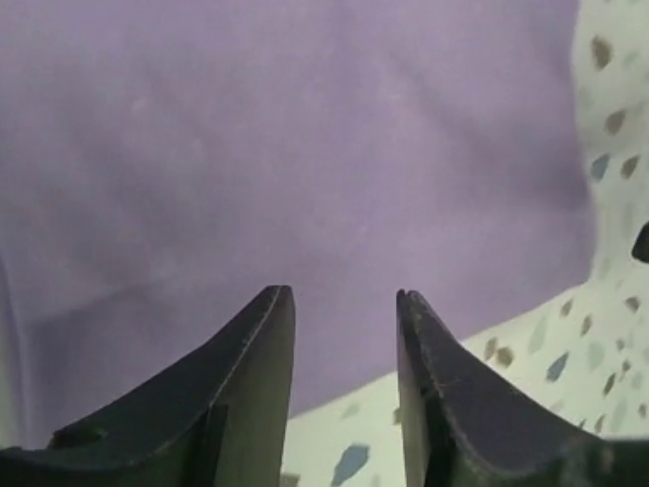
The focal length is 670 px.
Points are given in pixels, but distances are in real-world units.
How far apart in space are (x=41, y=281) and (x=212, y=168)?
0.174ft

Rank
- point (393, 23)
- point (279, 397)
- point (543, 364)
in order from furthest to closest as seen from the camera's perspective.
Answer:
point (543, 364) → point (393, 23) → point (279, 397)

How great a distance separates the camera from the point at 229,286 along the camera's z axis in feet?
0.664

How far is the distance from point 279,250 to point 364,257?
0.036 m

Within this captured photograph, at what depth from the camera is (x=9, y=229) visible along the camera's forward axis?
16.2 centimetres

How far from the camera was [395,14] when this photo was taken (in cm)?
22.2

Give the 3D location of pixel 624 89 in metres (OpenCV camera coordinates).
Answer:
(0.155, -0.079, 0.327)

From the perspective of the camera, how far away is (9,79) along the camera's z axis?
0.511 feet

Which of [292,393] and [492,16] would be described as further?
[492,16]

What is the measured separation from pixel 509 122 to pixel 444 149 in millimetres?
42

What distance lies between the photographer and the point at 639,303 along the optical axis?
377 millimetres

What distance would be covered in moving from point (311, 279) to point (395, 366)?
0.056 metres

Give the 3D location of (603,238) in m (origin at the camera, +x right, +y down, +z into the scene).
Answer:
(0.146, -0.003, 0.338)

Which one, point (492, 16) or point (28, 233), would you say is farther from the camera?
point (492, 16)

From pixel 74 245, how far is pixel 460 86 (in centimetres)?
14.7

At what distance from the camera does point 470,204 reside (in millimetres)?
262

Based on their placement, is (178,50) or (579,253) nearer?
(178,50)

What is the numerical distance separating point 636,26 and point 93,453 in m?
0.343

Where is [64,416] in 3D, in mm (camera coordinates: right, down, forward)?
(-66, 44, 179)

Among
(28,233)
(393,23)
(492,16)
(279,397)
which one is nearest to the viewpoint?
(279,397)

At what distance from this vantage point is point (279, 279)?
213 mm

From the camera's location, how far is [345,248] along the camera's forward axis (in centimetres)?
22.8

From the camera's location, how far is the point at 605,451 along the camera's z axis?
3.3 centimetres
